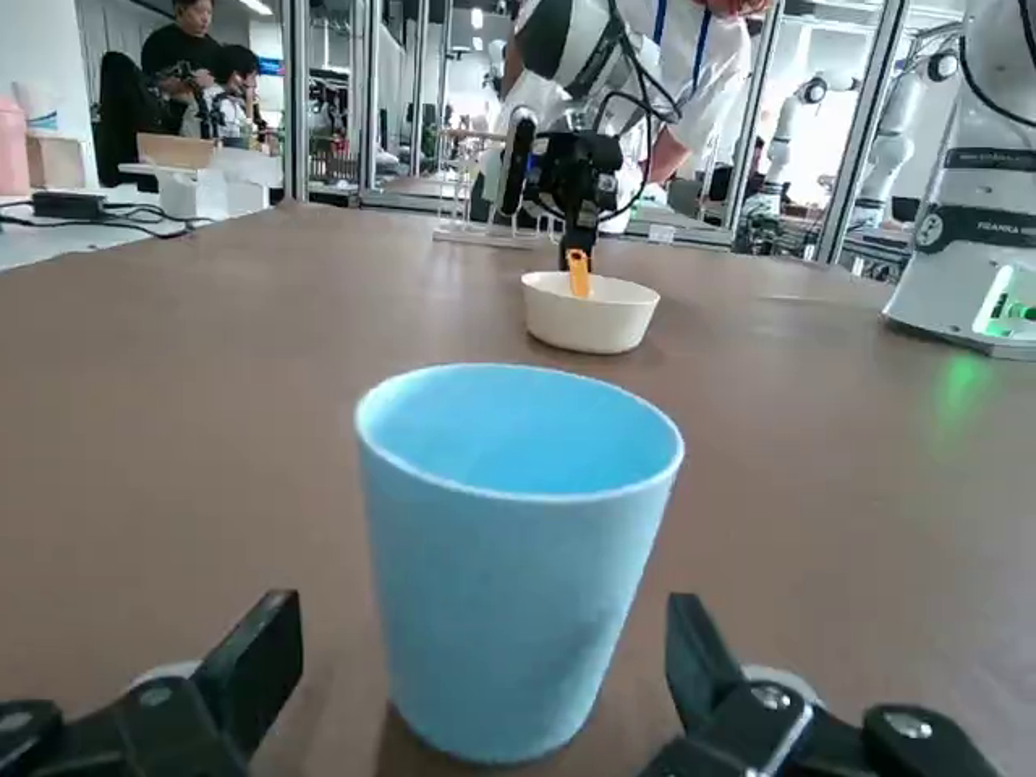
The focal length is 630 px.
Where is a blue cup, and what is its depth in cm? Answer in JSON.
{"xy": [520, 481], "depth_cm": 18.5}
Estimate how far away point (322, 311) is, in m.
0.538
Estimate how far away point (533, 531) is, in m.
0.120
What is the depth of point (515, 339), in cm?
52.8
